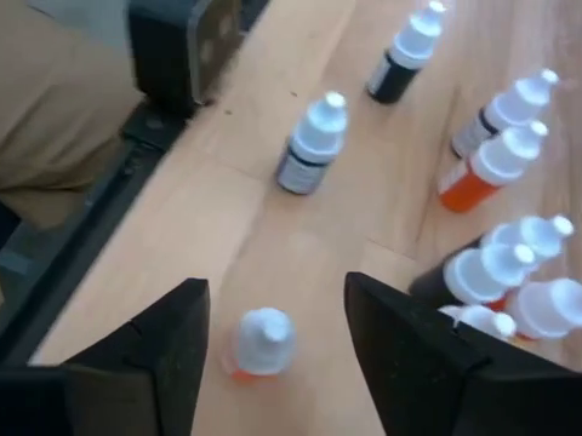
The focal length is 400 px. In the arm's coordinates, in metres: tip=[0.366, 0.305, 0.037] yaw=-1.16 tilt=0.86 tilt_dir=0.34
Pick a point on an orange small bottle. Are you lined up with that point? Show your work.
Orange small bottle: pixel (494, 167)
Spot straight below the gripper: (261, 319)
Error right in the picture ≈ 0.085 m
Error up in the picture ≈ 0.053 m
Picture right, in the arm's axes = (cos(yaw), sin(yaw)) = (cos(-1.16), sin(-1.16)) = (0.399, -0.917)
Picture up, in the arm's axes = (-sin(yaw), cos(yaw)) = (0.917, 0.399)
Move = error right × picture right + error up × picture up = 0.085 × (0.399, -0.917) + 0.053 × (0.917, 0.399) = (0.083, -0.057) m
Goal = tip + move = (0.366, 0.305) + (0.083, -0.057) = (0.449, 0.248) m
Length of the move = √(0.083² + (-0.057)²) = 0.101 m
Lined up (within 0.02 m)? 0.101 ≥ 0.02, so no
